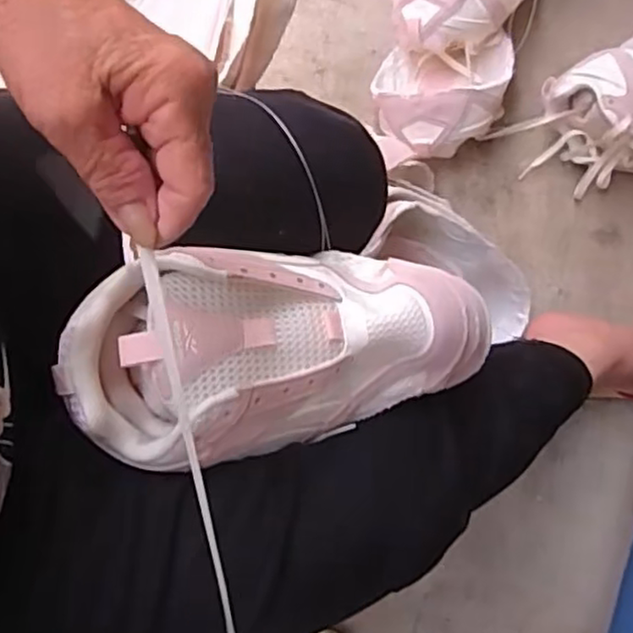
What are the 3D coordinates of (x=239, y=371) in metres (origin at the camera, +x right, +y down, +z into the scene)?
(-0.040, 0.028, 0.351)

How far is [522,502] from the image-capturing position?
73.2cm

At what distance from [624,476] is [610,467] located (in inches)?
0.63

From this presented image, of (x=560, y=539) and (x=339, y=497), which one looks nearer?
(x=339, y=497)

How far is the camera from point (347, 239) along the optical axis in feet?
1.424

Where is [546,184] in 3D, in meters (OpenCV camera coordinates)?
(0.275, -0.158, 0.806)

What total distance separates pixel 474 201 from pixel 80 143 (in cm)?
63.1

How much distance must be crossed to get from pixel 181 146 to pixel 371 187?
216 mm

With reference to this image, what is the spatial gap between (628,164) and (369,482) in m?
0.554

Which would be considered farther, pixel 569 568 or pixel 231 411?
pixel 569 568

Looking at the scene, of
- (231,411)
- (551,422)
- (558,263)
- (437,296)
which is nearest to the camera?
(231,411)

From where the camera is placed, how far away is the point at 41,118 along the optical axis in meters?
0.231

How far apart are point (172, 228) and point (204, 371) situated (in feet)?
0.337

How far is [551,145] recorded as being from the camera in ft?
2.633

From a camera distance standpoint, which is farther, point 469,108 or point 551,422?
point 469,108

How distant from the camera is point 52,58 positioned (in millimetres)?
226

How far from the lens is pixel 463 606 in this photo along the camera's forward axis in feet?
2.338

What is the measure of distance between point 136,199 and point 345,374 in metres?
0.169

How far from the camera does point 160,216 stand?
0.263 metres

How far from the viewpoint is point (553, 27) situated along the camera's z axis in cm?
88.7

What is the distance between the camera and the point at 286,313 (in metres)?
0.363

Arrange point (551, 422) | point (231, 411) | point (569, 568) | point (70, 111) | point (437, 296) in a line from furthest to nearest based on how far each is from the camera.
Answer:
point (569, 568), point (551, 422), point (437, 296), point (231, 411), point (70, 111)

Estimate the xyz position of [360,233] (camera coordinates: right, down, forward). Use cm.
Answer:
(2.8, -5.4, 43.9)
